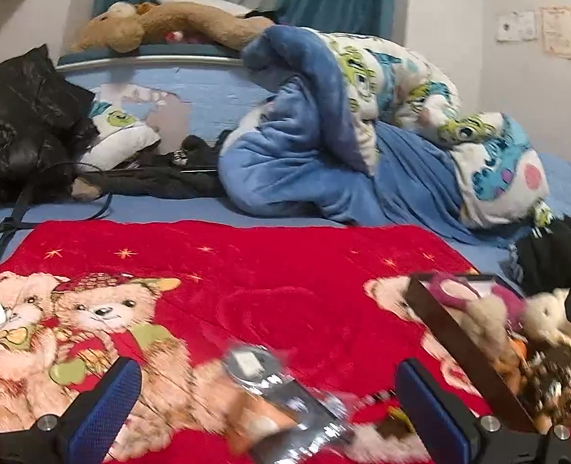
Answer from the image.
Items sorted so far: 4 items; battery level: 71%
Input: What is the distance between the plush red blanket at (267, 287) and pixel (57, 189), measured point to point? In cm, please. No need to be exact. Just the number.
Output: 65
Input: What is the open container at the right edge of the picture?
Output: It is a box filled with plush toys.
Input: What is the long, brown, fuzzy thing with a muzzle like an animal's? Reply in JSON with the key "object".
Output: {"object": "stuffed animal"}
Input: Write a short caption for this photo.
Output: A gripper reaches over a cluttered bed with colorful bedding, plastic packets and a box of soft toys.
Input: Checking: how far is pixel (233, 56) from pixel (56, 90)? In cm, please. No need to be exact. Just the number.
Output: 66
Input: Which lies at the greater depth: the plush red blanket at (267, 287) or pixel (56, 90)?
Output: pixel (56, 90)
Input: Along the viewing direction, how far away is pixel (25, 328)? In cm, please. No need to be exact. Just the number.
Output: 22
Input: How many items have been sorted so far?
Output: So far, 4 items have been sorted.
